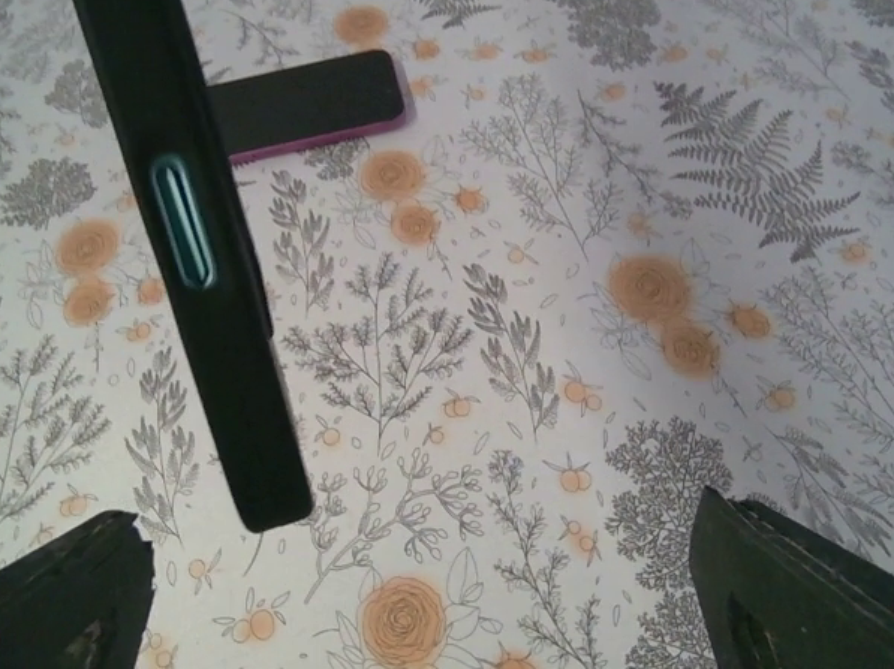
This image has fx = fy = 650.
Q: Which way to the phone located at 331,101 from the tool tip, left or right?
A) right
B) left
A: B
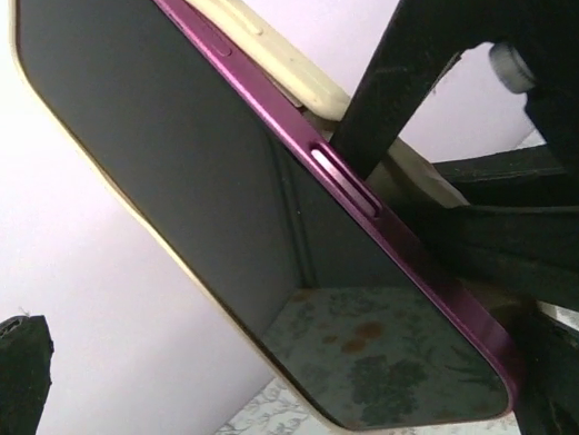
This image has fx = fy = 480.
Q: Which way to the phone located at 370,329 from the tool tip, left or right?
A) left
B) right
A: B
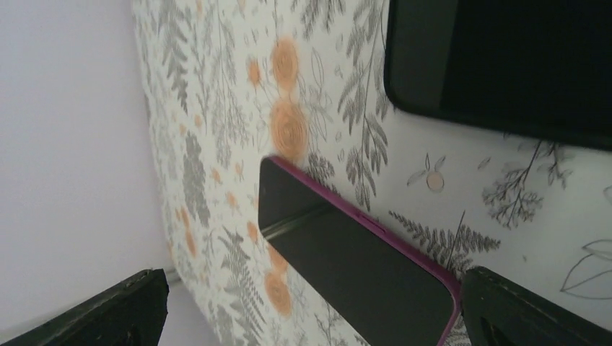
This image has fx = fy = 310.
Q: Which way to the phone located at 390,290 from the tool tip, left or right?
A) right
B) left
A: A
